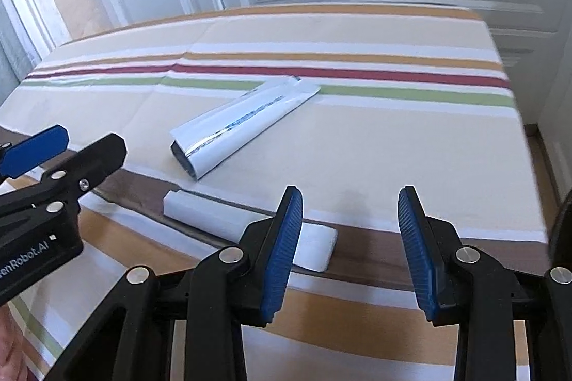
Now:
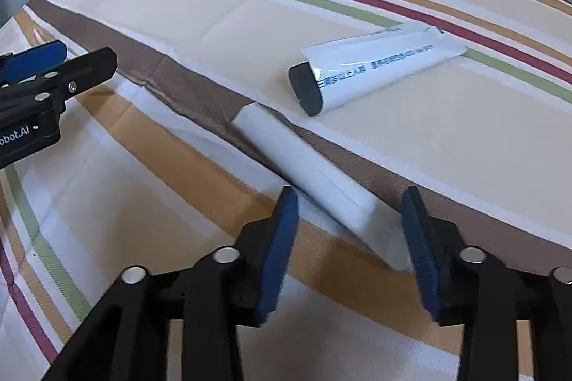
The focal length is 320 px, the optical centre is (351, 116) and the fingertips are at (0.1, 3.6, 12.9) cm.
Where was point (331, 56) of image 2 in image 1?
[194, 130]
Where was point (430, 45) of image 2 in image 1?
[282, 95]
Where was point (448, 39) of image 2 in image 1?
[304, 83]
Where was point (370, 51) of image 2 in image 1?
[228, 116]
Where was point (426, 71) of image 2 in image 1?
[285, 117]
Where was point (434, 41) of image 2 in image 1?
[289, 90]
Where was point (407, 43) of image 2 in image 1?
[261, 100]
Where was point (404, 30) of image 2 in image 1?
[262, 88]
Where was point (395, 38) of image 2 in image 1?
[251, 98]
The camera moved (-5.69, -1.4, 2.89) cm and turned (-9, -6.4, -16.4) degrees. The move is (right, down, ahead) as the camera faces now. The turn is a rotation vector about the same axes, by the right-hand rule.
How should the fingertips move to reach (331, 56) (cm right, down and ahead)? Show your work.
In image 1: (194, 130)
Lens distortion: too large to triangulate
Depth ~ 14.1 cm
Right of the camera = (x - centre x) * depth / focal length = (331 - 351) * 14.1 / 320 = -0.9 cm
Down from the camera = (y - centre y) * depth / focal length = (56 - 116) * 14.1 / 320 = -2.6 cm
Offset = (right, down, depth) - fingertips = (-0.9, -2.6, 14.1) - (0.1, 3.6, 12.9) = (-1.0, -6.2, 1.2) cm
Between the fingers? no
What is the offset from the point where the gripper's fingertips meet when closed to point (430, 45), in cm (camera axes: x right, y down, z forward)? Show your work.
In image 1: (282, 95)
Lens distortion: small
Corrected for the turn = (282, 95) rotated by (9, 6.4, 16.4) degrees = (333, 31)
Parallax in x = 333 - 430 = -97 px
Pixels from centre = 333 - 351 = -18 px
Depth = (focal length * move right - pixels from centre * move ahead) / parallax = (320 * (-5.69) - (-18) * 2.89) / (-97) = (-1820.8 - (-52.02)) / (-97) = -1768.78 / (-97) = 18.2 cm
Right of the camera ~ 4.7 cm
Down from the camera ~ -4.3 cm
Offset = (right, down, depth) - fingertips = (4.7, -4.3, 18.2) - (0.1, 3.6, 12.9) = (4.6, -7.9, 5.3) cm
Between the fingers? no
